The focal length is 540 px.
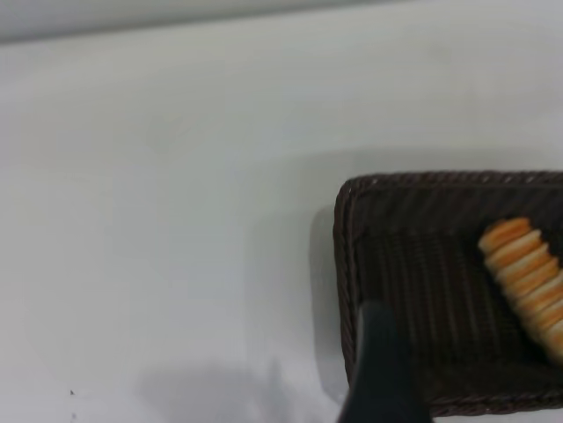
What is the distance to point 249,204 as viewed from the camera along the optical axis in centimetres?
56.5

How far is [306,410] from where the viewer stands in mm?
503

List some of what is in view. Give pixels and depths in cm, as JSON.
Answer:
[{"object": "basket", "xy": [347, 264], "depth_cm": 45.3}, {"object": "bread", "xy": [526, 280], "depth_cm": 50.3}]

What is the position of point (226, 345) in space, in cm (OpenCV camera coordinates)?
(-5.8, 12.2, 51.7)

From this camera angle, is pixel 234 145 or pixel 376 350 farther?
pixel 234 145

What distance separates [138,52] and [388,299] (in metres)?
0.385

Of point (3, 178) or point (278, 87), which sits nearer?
point (3, 178)

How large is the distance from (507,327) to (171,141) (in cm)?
39.1

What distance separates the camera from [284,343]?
52.2cm

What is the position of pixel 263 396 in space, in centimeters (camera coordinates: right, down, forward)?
(-2.3, 16.6, 50.5)

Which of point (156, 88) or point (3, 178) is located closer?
point (3, 178)

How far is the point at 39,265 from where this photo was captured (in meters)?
0.525

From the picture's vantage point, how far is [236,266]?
54.3 centimetres

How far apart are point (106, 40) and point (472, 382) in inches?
20.41

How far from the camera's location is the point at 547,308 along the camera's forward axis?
0.496 metres

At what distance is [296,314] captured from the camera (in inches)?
20.97

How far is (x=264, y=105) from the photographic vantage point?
605mm

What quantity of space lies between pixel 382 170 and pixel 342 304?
8.10 inches
